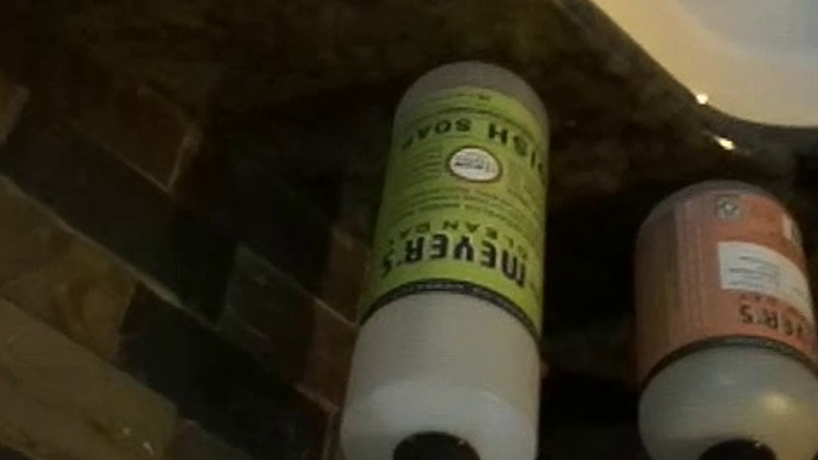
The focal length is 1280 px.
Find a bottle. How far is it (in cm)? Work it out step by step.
Pixel: (441, 391)
Endpoints: (360, 312), (539, 319)
Size in the image = sqrt((539 - 360)^2 + (319 - 312)^2) = 179 px
Actual size: about 5.8 cm
Distance from the camera = focal length * actual size / size in the image = 1280 * 5.8 / 179 = 41.5 cm
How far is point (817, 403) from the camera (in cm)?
45.6
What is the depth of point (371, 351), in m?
0.403
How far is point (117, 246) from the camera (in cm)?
47.0
